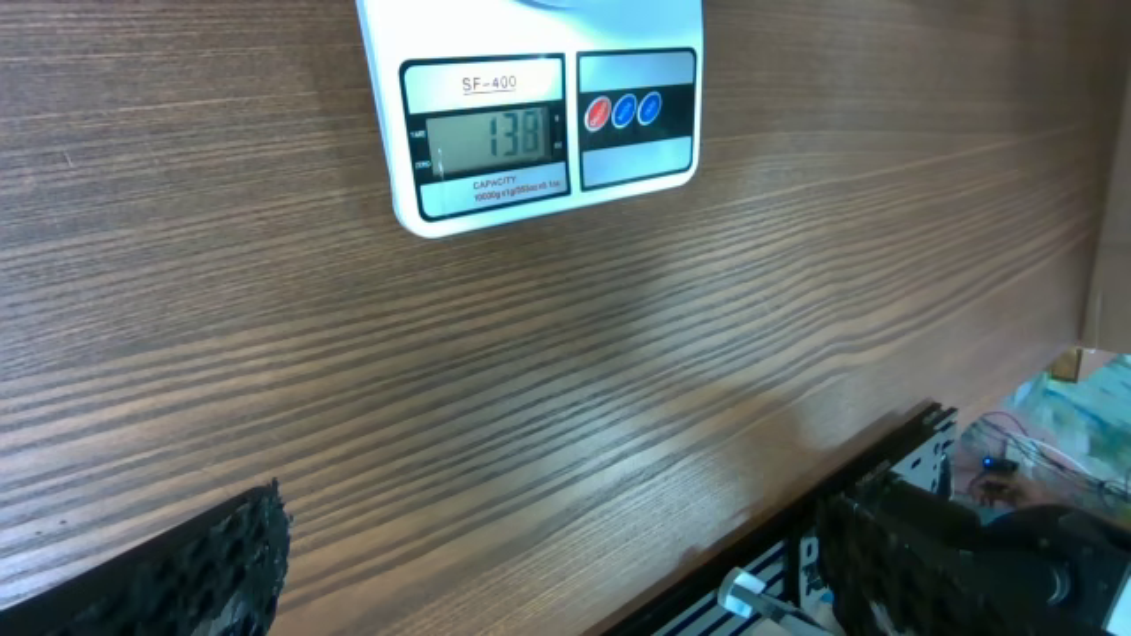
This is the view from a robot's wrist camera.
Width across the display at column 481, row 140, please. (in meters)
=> Roughly 0.019 m.
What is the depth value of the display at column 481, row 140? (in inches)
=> The camera is 8.4 in from the display at column 481, row 140.
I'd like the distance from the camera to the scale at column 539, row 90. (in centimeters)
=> It's 21.9 cm away.
